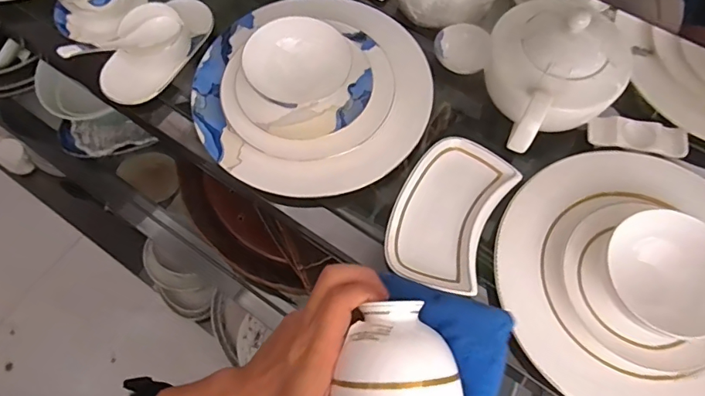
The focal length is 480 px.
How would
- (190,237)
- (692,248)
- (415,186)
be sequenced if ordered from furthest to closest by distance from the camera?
(190,237) → (415,186) → (692,248)

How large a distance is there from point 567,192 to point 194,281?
102.8 centimetres

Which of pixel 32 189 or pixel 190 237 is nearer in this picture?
pixel 190 237

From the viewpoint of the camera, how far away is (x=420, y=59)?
556mm

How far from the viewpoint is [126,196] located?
1343mm

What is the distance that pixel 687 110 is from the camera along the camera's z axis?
545 mm

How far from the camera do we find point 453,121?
0.800m

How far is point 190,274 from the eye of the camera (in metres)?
1.264

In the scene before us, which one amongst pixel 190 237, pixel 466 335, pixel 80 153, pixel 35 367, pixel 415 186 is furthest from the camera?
pixel 35 367

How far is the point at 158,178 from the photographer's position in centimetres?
128.4

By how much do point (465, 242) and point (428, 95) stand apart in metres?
0.172

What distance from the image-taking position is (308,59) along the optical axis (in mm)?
509

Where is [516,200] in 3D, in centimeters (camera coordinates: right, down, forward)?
(16.5, 0.3, 48.6)

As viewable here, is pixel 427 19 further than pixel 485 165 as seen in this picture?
Yes

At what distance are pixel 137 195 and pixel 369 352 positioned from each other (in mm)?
1191

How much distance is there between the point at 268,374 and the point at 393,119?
0.301m

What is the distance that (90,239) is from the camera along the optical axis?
1525 millimetres

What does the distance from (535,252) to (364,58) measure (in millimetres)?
277

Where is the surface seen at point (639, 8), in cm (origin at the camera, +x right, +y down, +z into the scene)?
(23.5, -15.6, 39.6)

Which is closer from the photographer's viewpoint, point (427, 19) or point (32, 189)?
point (427, 19)

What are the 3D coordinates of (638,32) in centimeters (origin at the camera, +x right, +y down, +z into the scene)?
(33.6, -19.5, 56.8)

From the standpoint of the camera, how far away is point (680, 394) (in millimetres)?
412

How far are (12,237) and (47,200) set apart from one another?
0.190m
